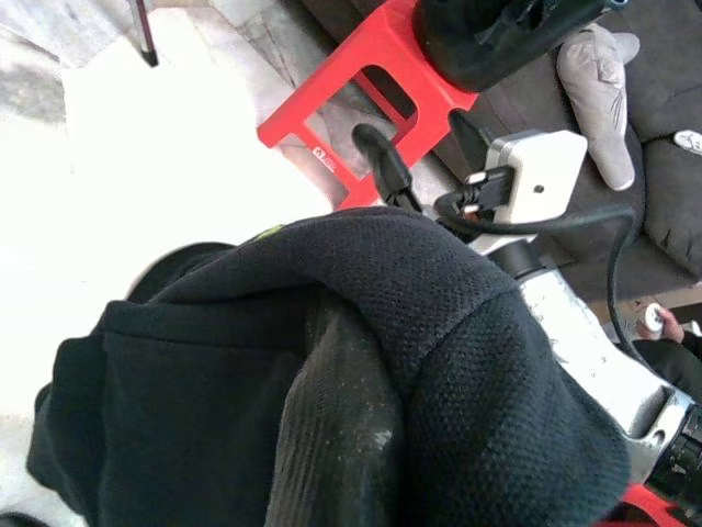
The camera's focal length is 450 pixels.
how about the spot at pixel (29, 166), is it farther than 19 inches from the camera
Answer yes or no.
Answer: yes
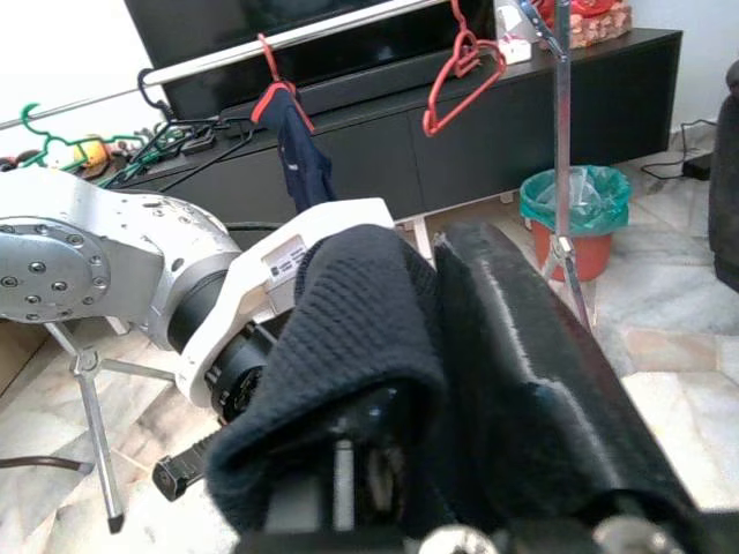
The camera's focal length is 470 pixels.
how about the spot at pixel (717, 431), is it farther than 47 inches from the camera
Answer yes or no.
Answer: no
